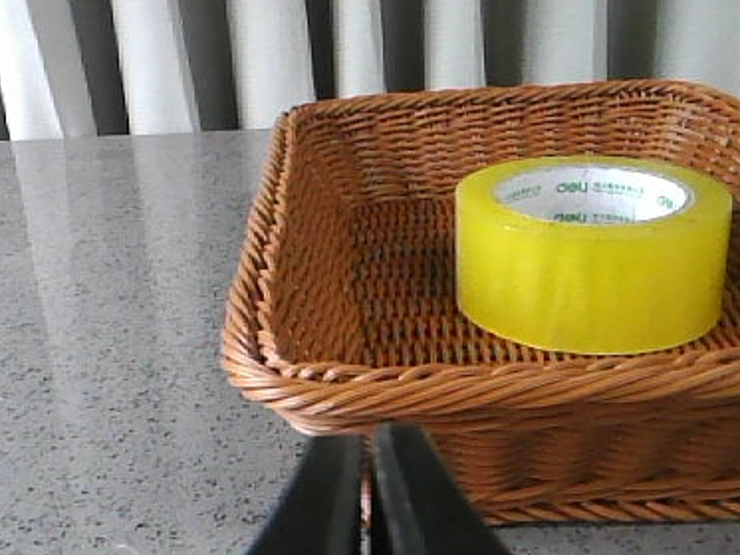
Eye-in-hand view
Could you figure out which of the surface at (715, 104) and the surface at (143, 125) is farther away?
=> the surface at (143, 125)
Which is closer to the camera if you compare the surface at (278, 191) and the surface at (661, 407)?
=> the surface at (661, 407)
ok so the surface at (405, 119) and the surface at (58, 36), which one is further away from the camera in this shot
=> the surface at (58, 36)
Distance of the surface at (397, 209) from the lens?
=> ~0.546 m
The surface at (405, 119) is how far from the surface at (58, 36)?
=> ~0.332 m
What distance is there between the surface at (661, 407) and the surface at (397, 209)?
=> ~0.309 m
